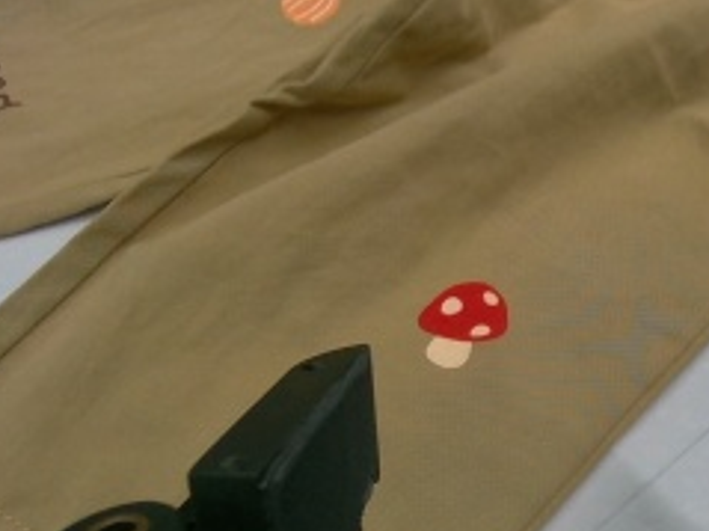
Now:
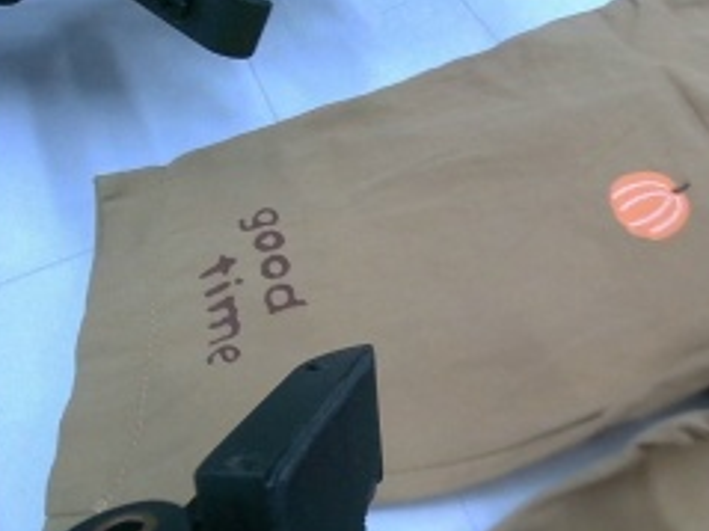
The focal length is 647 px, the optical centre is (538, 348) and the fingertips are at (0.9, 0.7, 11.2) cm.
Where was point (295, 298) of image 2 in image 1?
[10, 101]
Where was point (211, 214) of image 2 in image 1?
out of view
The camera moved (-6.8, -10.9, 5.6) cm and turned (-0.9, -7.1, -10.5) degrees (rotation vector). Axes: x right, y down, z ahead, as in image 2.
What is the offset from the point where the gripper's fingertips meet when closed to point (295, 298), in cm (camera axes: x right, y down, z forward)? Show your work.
Same point in image 1: (10, 101)
Lens distortion: small
Corrected for the turn = (10, 101) rotated by (0.9, 7.1, 10.5) degrees = (177, 32)
Parallax in y = 32 - 298 = -266 px
Pixels from centre = 32 - 348 = -316 px
Depth = (focal length * move down - pixels from centre * move ahead) / parallax = (647 * (-10.9) - (-316) * 5.6) / (-266) = (-7052.3 - (-1769.6)) / (-266) = -5282.7 / (-266) = 19.9 cm
Right of the camera = (x - centre x) * depth / focal length = (295 - 538) * 19.9 / 647 = -7.5 cm
Down from the camera = (y - centre y) * depth / focal length = (298 - 348) * 19.9 / 647 = -1.5 cm
Offset = (right, down, depth) - fingertips = (-7.5, -1.5, 19.9) - (0.9, 0.7, 11.2) = (-8.4, -2.2, 8.7) cm
Is that point where the fingertips would close? no
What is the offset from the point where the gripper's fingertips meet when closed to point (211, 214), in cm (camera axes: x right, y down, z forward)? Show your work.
Same point in image 1: out of view, so can't triangulate
Depth by eye ≈ 21.7 cm
Right of the camera = (x - centre x) * depth / focal length = (211 - 538) * 21.7 / 647 = -11.0 cm
Down from the camera = (y - centre y) * depth / focal length = (214 - 348) * 21.7 / 647 = -4.5 cm
Offset = (right, down, depth) - fingertips = (-11.0, -4.5, 21.7) - (0.9, 0.7, 11.2) = (-11.9, -5.2, 10.5) cm
Is that point where the fingertips would close? no
